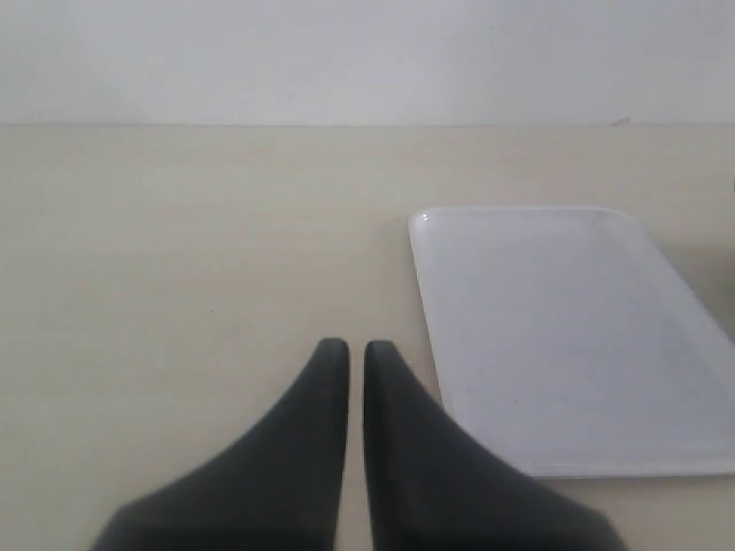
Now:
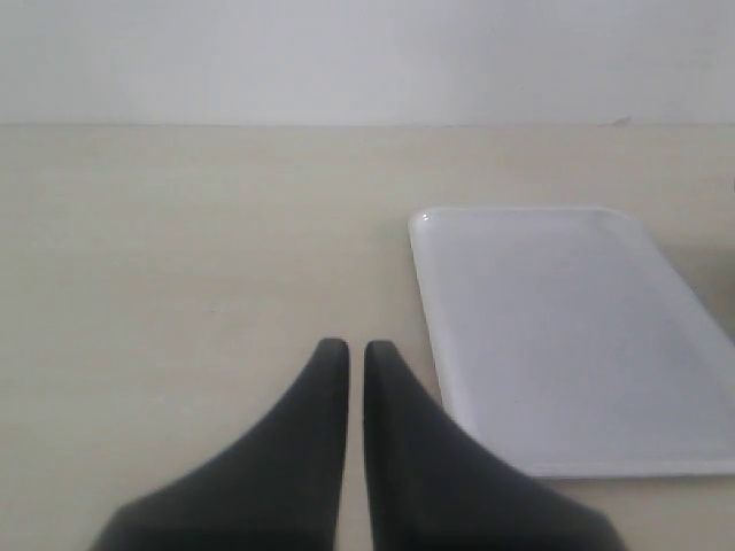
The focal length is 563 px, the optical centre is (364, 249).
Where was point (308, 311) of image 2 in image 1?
[308, 311]
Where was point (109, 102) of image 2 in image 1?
[110, 103]
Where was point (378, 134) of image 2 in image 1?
[378, 135]
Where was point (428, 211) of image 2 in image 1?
[428, 211]
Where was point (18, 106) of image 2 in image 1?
[20, 106]
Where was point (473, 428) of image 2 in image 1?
[472, 428]
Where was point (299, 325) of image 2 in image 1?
[298, 325]
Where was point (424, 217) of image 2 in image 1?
[423, 217]
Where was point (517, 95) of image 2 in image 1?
[517, 96]
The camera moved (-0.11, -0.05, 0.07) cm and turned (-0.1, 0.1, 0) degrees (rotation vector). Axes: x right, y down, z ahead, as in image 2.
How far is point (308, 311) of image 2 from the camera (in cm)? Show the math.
In image 1: (308, 311)
Lens distortion: small
With the camera's turn undone = (308, 311) rotated by (0.1, -0.1, 0) degrees = (307, 310)
Shift in x = 307 − 308 = -1 px, too small to triangulate
Estimated depth ≈ 39.6 cm
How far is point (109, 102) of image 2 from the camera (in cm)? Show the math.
In image 1: (110, 103)
Lens distortion: small
With the camera's turn undone = (110, 103) rotated by (0.1, -0.1, 0) degrees = (109, 102)
Shift in x = 109 − 109 = 0 px, too small to triangulate
Estimated depth ≈ 62.7 cm
